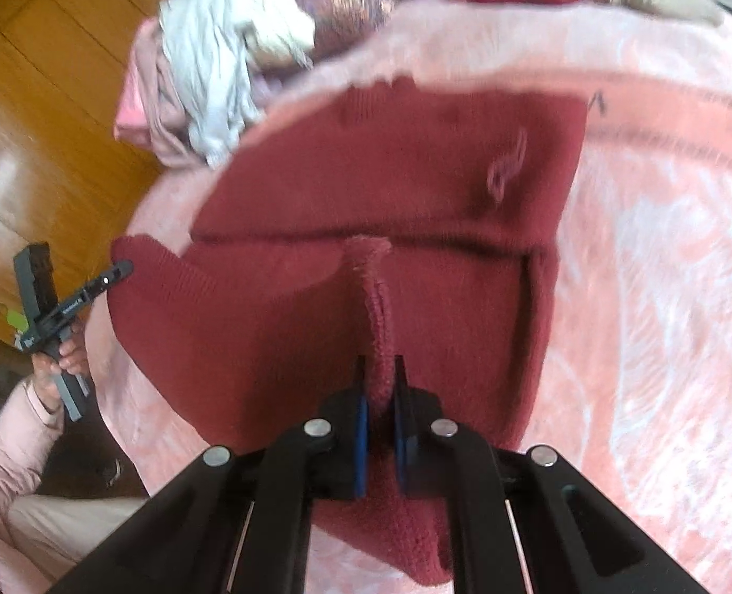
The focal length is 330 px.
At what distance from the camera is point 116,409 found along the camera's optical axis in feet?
1.335

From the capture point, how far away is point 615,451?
124 mm

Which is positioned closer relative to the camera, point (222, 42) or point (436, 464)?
point (436, 464)

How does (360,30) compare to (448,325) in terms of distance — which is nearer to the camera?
(448,325)

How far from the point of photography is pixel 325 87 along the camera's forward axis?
466 mm

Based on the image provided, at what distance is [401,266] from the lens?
24.1 cm

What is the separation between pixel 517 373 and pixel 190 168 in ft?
2.550

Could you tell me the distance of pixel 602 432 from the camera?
13.3 cm

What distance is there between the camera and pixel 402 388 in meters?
0.097

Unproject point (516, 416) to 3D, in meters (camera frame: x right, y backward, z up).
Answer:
(0.080, -0.154, -0.065)

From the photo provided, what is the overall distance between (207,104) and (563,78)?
0.558m

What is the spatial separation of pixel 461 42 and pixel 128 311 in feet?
1.874

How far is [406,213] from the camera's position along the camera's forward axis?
255 millimetres

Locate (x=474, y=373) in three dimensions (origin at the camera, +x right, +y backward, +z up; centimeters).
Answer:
(6.4, -18.0, -4.6)

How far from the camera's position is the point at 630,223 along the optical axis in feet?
0.542

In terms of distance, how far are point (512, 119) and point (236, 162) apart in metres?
0.409

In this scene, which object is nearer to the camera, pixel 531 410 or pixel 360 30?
pixel 531 410
